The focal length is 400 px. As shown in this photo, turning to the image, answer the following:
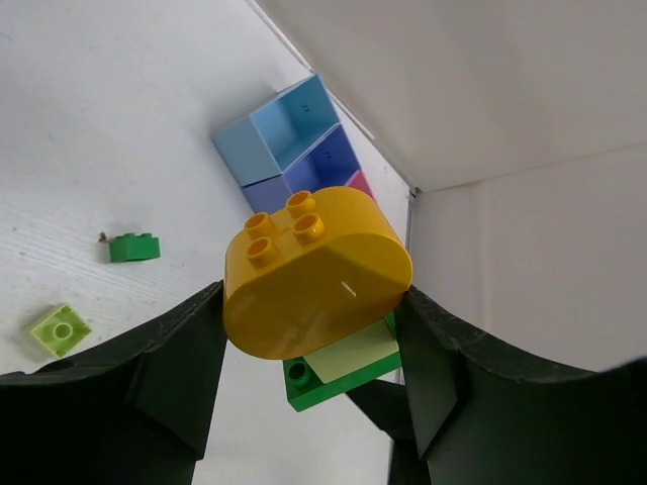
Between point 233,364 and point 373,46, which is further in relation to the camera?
point 373,46

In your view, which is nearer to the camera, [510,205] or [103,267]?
[103,267]

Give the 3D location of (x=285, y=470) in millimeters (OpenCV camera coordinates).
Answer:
(-52, 282, 498)

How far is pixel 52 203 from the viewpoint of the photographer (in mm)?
328

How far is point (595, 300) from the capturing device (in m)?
0.672

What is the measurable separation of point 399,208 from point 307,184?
0.316m

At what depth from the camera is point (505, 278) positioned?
779 mm

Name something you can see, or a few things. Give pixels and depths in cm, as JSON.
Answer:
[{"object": "yellow-orange brick", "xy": [315, 276], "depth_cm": 12.0}, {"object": "dark green brick", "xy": [304, 382], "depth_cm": 15.4}, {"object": "containers", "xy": [288, 121], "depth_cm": 58.4}]

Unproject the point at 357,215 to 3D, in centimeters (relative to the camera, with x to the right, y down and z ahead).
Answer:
(1.0, -1.0, 12.4)

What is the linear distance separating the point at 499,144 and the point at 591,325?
14.75 inches

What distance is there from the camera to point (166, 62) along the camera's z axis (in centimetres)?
43.5

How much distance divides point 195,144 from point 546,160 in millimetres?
699

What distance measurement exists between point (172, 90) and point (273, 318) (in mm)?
400

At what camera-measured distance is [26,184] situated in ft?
1.035

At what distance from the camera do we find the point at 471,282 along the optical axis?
81.7 centimetres

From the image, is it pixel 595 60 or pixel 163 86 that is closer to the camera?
pixel 163 86

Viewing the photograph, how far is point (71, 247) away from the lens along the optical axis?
0.336 metres

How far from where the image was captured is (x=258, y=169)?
18.30 inches
